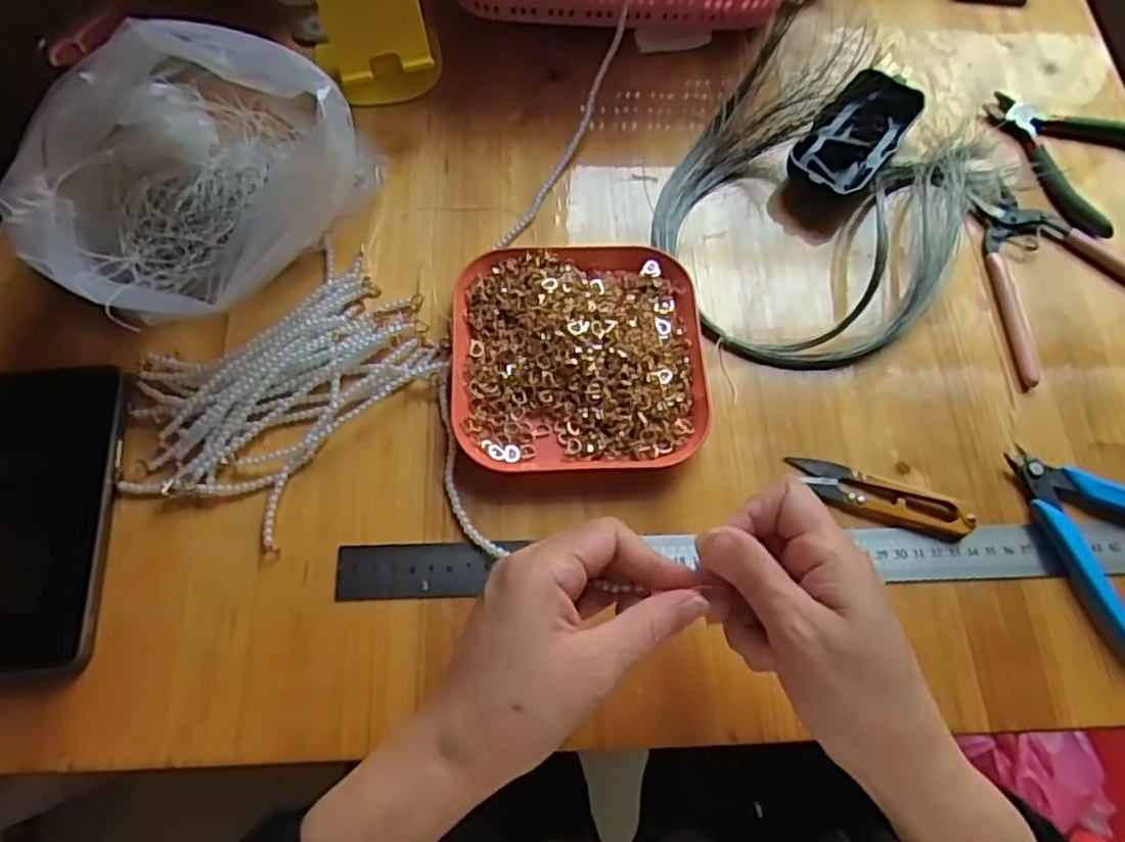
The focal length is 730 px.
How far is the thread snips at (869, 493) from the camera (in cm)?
40.4
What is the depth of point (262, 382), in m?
0.403
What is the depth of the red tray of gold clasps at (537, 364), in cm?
42.7
